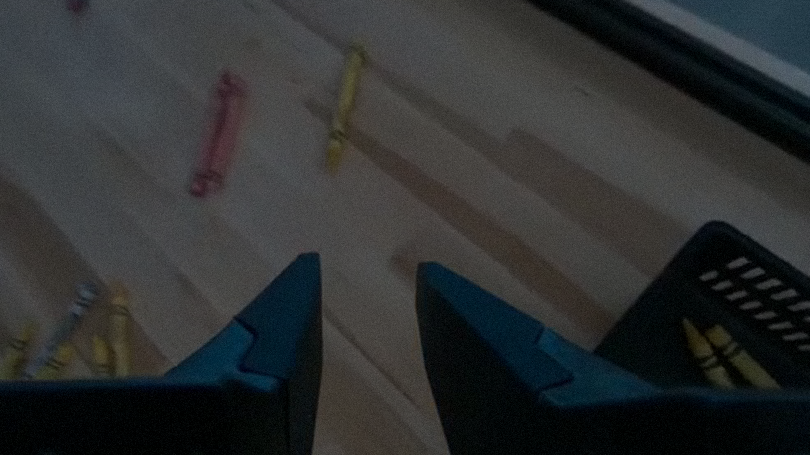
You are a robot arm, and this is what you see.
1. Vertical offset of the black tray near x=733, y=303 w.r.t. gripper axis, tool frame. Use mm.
That's 87mm down, gripper frame.
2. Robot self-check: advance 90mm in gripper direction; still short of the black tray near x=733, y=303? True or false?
true
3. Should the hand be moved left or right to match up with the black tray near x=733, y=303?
Right, as far as I can tell.
